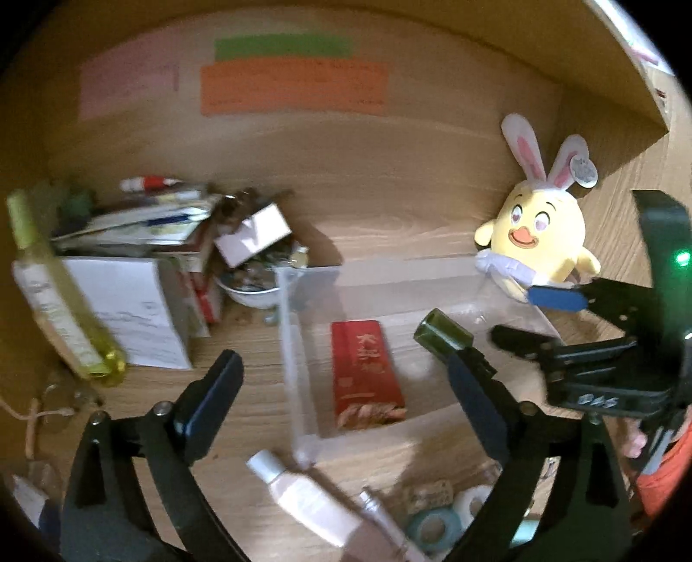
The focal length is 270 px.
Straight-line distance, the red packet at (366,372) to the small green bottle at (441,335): 8.3 cm.
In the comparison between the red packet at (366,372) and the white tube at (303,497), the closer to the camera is the white tube.
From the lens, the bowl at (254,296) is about 25.6 cm away.
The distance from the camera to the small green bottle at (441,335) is 24.6 cm.
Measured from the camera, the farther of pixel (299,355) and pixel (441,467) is pixel (299,355).
